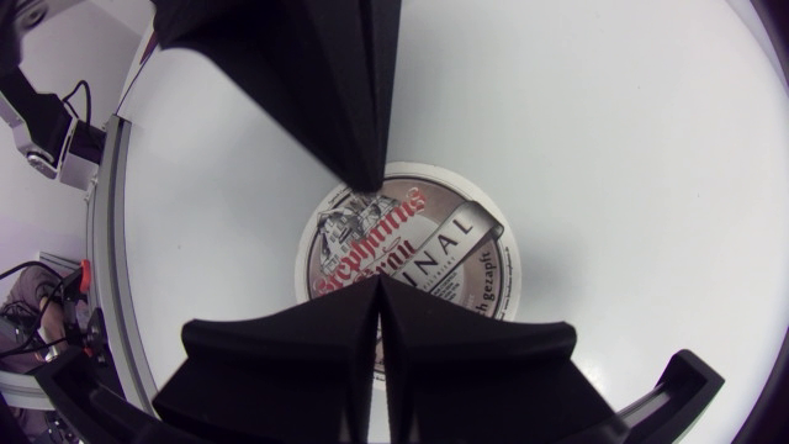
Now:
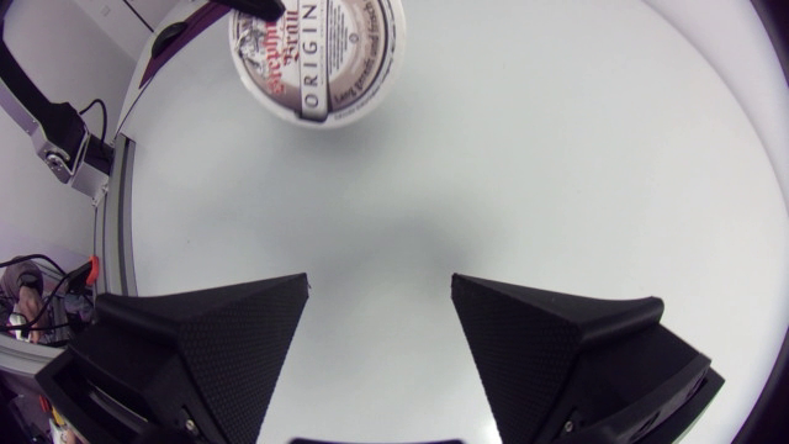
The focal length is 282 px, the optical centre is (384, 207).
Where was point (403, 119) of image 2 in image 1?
[476, 73]
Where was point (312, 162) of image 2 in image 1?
hidden
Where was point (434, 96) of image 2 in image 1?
[515, 45]
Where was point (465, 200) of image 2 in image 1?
[577, 203]
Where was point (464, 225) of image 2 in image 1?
[576, 242]
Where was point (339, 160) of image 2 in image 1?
hidden
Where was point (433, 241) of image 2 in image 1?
[533, 267]
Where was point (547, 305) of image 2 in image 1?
on the gripper
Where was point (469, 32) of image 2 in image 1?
out of view
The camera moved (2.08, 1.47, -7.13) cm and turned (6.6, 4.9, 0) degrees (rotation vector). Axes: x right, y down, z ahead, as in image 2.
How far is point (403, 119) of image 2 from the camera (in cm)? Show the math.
Match in image 1: (476, 73)
Lens distortion: too large to triangulate
Estimated depth: about 20.8 cm
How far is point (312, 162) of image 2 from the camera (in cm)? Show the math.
Match in image 1: hidden, so can't triangulate
Estimated depth: about 21.3 cm
